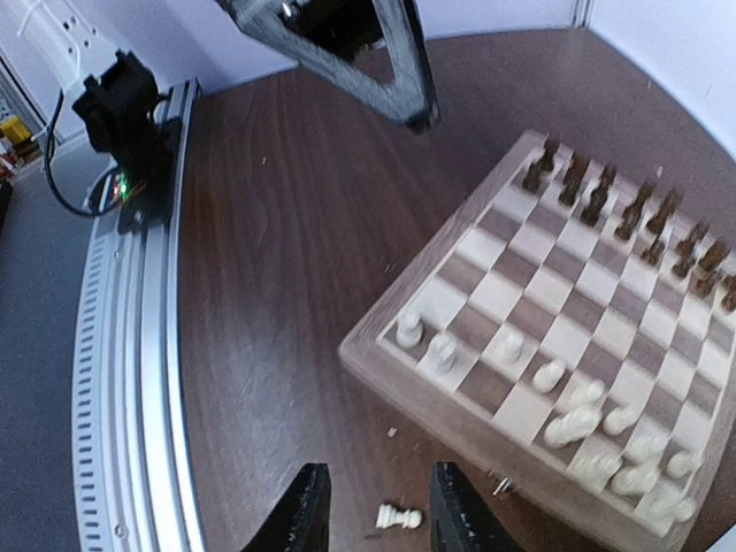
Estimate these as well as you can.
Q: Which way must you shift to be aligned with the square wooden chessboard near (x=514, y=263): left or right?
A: right
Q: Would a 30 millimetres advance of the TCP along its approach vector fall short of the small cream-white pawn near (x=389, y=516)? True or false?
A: true
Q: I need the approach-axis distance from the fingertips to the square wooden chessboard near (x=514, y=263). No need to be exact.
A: approx. 20 centimetres
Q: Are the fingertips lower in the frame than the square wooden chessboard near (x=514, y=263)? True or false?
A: true
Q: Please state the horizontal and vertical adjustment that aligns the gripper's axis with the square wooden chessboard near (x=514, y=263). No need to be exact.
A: right by 10 centimetres, down by 2 centimetres
